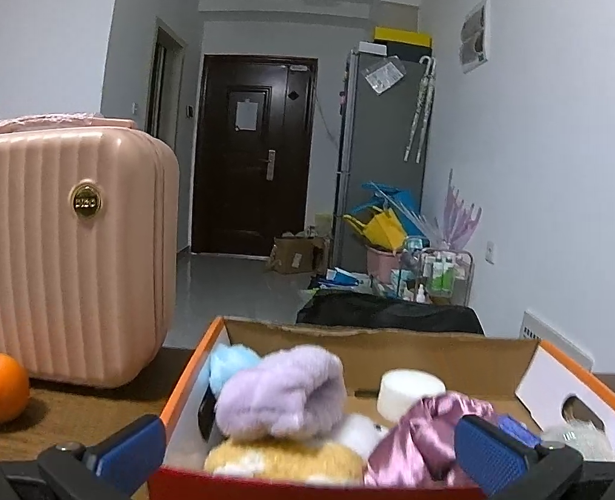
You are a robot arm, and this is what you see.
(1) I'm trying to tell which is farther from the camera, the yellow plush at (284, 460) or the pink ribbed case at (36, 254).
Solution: The farther one is the pink ribbed case.
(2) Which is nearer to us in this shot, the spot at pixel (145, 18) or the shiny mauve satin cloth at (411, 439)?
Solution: The shiny mauve satin cloth at (411, 439) is closest.
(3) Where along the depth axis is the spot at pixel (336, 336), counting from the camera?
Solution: Looks like 40.8 cm.
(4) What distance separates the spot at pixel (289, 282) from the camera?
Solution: About 382.6 cm from the camera.
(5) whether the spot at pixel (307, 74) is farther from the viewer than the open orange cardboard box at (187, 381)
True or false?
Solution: True.
